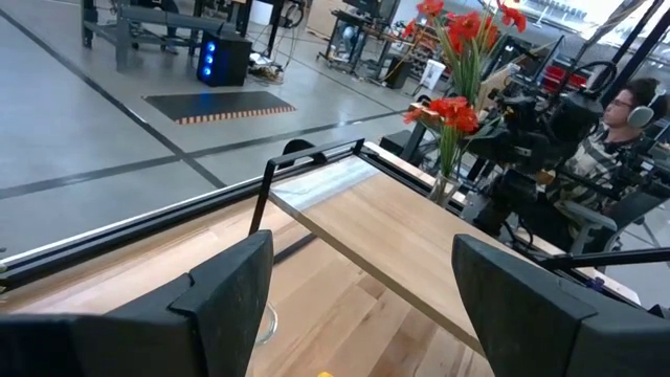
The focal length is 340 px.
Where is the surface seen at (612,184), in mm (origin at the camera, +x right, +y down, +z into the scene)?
(1234, -28, 1501)

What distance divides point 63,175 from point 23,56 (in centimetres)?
160.4

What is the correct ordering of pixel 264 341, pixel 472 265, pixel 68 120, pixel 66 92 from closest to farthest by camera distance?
pixel 472 265 → pixel 264 341 → pixel 68 120 → pixel 66 92

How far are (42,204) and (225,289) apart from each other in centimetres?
186.9

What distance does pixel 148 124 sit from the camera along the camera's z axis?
7.586ft

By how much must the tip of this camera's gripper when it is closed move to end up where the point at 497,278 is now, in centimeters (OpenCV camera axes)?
(3.0, 0.3, -2.5)

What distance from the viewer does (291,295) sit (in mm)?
450

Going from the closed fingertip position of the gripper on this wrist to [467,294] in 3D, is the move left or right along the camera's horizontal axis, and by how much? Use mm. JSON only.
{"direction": "right", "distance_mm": 28}

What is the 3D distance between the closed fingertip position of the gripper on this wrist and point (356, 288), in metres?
0.415

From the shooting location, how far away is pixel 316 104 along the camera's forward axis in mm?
3927

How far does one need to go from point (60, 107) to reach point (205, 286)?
2.739 meters

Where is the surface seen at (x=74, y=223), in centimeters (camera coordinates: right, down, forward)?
(-111.9, 13.8, 143.3)

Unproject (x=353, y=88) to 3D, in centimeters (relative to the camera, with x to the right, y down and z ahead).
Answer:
(24.4, -153.8, 508.3)

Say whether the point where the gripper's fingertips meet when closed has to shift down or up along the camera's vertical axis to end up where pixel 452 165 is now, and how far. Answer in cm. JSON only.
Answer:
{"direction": "up", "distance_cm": 6.1}

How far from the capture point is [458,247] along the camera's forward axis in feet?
0.354

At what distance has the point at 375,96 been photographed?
507.3 centimetres

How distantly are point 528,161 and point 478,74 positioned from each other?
0.520 feet

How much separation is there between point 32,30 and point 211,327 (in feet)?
13.589

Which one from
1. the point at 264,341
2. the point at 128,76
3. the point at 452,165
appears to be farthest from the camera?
the point at 128,76

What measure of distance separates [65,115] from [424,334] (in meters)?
2.492

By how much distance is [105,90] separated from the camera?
8.226ft

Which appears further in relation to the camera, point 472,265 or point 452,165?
point 452,165

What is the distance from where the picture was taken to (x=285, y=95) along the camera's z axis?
379.5cm

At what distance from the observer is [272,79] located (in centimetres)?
412.6

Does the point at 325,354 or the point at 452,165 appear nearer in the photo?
the point at 325,354

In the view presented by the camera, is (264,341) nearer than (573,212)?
Yes

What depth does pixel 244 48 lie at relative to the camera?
3317 mm
